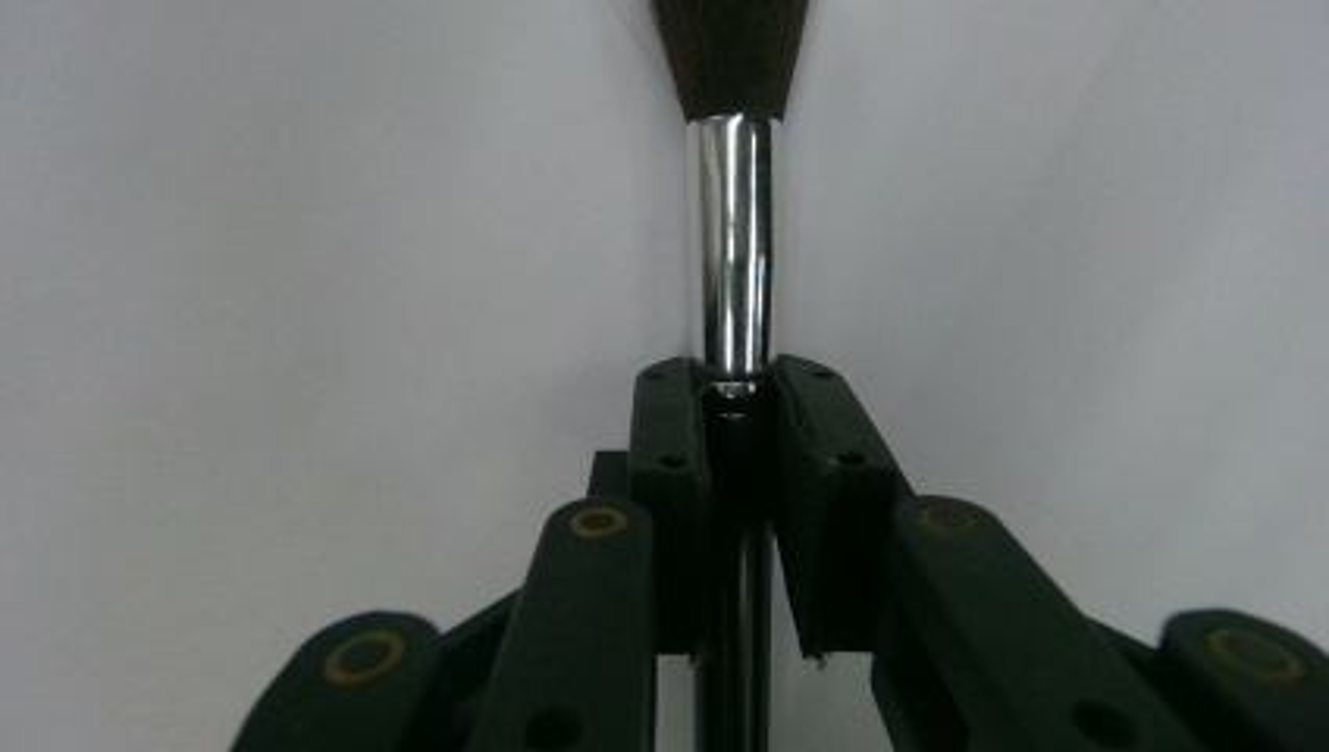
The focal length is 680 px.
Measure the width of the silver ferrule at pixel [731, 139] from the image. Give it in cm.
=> 1.0 cm
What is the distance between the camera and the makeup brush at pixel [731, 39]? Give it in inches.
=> 3.3 in
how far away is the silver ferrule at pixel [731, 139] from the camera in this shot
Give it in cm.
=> 8.3 cm
